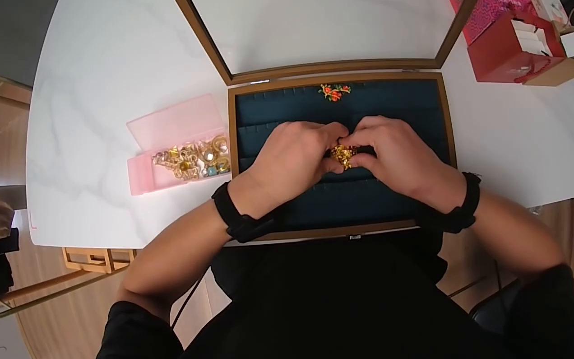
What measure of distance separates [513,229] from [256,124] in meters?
0.400

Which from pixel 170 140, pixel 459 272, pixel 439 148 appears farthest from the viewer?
pixel 459 272

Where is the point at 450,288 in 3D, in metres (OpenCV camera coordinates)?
(0.744, 0.503, 1.037)

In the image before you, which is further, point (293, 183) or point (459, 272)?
point (459, 272)

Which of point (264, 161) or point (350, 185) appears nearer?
point (264, 161)

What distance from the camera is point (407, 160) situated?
302mm

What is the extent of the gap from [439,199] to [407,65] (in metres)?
0.224

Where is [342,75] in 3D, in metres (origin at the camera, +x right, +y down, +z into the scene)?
(0.084, -0.161, 0.404)

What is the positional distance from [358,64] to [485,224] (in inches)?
11.52

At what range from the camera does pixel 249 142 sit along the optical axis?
43.3 cm

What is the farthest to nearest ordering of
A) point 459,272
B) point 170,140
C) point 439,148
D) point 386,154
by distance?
point 459,272
point 170,140
point 439,148
point 386,154

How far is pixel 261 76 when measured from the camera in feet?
1.348

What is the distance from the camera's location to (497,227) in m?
0.263

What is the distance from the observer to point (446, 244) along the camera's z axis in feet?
3.434

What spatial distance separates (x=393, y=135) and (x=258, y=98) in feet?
0.737

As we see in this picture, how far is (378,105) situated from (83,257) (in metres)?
1.547

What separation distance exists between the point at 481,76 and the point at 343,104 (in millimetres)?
272

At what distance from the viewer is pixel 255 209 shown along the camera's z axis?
0.325m

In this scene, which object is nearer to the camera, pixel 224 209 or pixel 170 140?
pixel 224 209

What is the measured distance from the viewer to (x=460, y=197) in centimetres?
28.2

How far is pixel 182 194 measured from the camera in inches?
17.98

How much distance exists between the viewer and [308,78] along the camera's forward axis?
1.349 feet

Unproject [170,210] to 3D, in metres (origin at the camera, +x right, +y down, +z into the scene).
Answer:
(-0.208, 0.053, 0.463)
